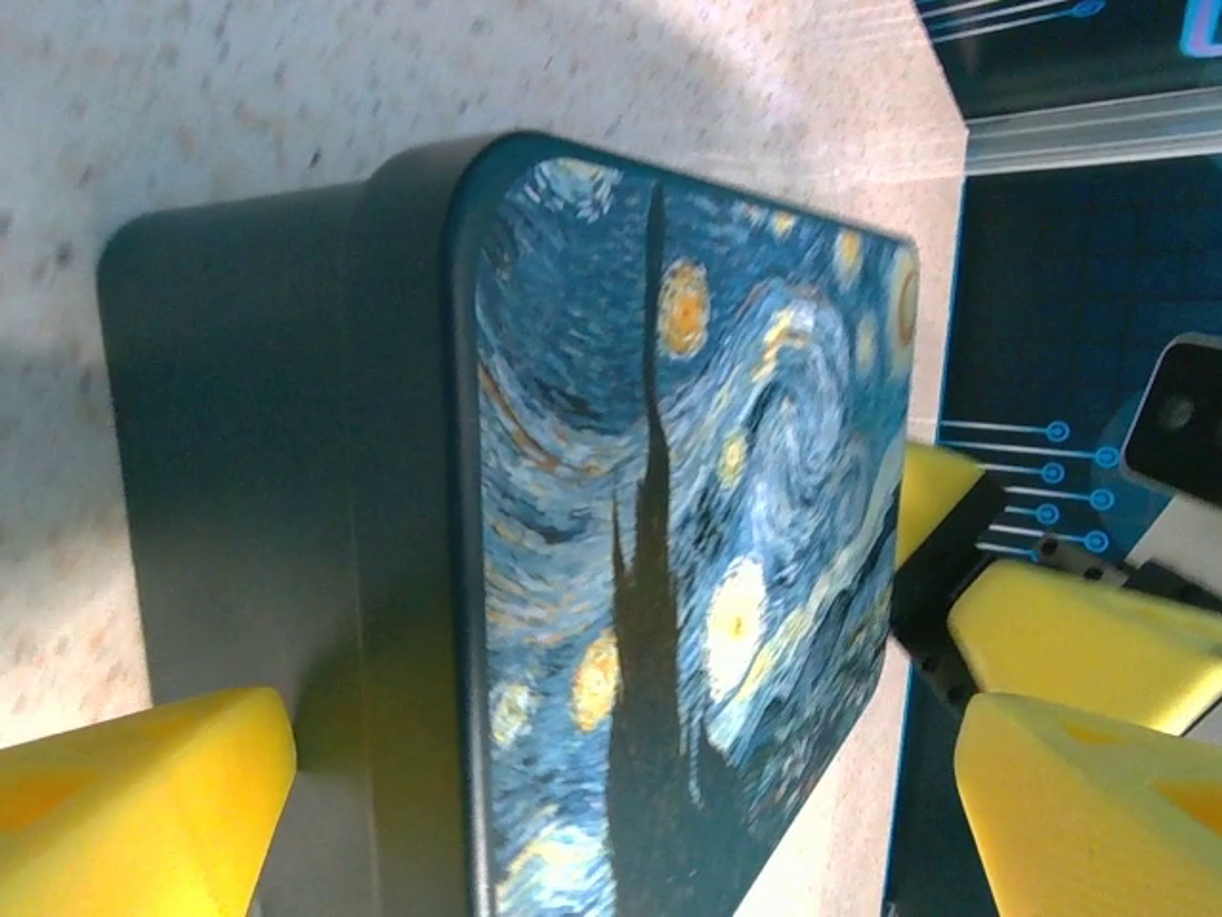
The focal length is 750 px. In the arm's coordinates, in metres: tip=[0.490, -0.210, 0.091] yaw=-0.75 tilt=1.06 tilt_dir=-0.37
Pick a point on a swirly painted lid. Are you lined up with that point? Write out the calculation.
Swirly painted lid: at (667, 516)
Going straight down, the gripper lands at: (615, 729)
Gap right in the image ~ 0.011 m
Gap up in the image ~ 0.025 m
Image right, in the arm's axes = (cos(yaw), sin(yaw)) = (cos(-0.75), sin(-0.75)) = (0.732, -0.682)
Image up, in the arm's axes = (-sin(yaw), cos(yaw)) = (0.682, 0.732)
Move = gap right * image right + gap up * image up = 0.011 * (0.732, -0.682) + 0.025 * (0.682, 0.732) = (0.025, 0.011) m
Goal = tip + move = (0.490, -0.210) + (0.025, 0.011) = (0.515, -0.199) m
Length of the move = sqrt(0.025**2 + 0.011**2) = 0.027 m
Lined up (within 0.02 m)? 0.027 >= 0.02, so no
